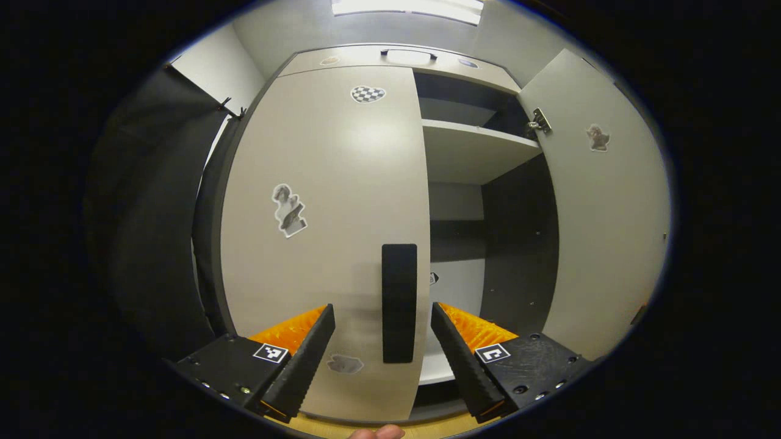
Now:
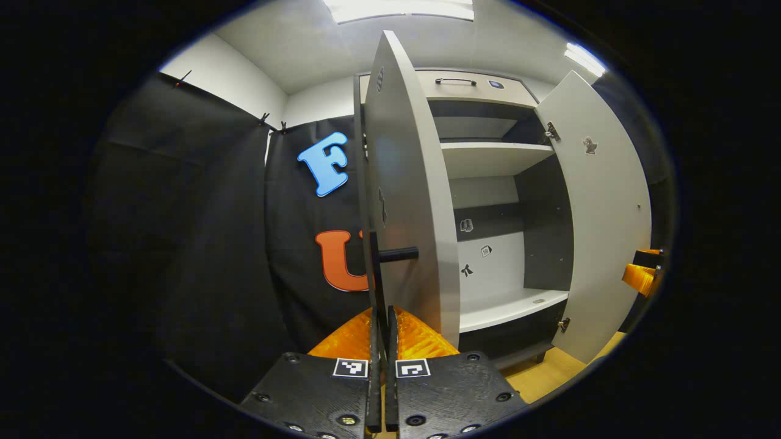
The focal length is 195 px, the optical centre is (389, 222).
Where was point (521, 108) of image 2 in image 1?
[501, 94]
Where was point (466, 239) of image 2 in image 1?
hidden
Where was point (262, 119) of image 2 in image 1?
[223, 104]
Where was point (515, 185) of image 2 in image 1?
[482, 197]
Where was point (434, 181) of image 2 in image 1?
moved
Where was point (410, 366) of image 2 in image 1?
on the gripper
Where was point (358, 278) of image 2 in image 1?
hidden
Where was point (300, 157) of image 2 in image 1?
hidden
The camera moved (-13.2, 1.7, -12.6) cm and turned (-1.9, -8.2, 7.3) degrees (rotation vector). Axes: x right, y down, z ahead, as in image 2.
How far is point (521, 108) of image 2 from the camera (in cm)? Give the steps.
Same point in image 1: (501, 94)
Lens distortion: too large to triangulate
Estimated depth ≈ 33.9 cm
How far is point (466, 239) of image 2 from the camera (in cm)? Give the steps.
Same point in image 1: hidden, so can't triangulate
Estimated depth ≈ 59.5 cm
